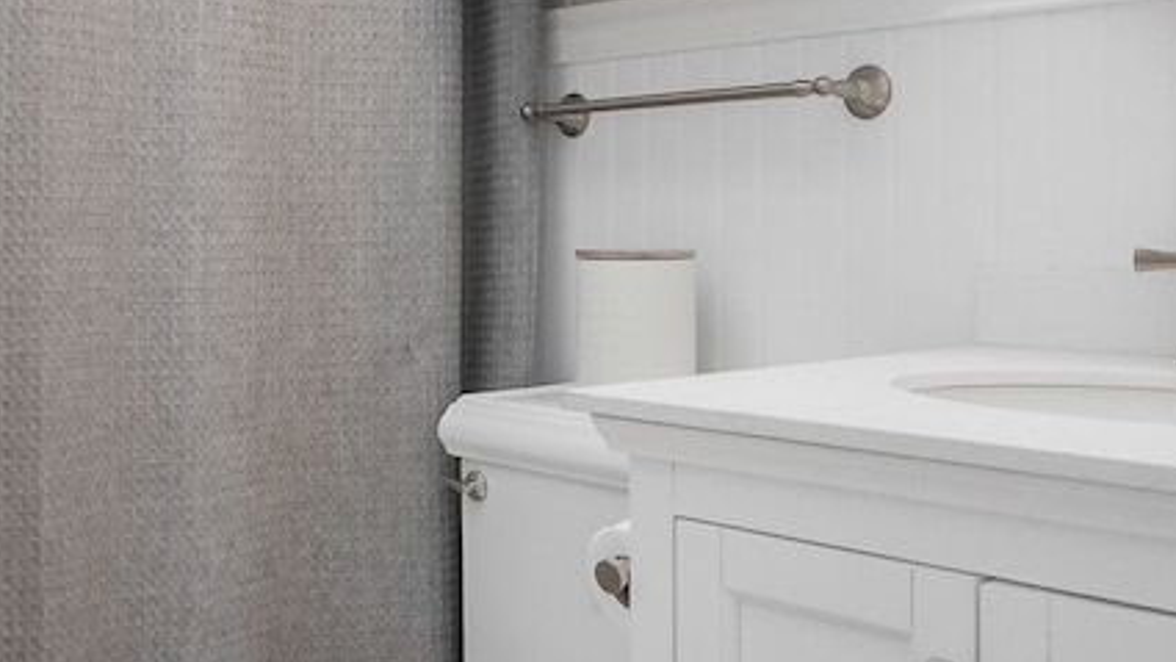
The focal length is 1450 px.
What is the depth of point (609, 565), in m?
1.31
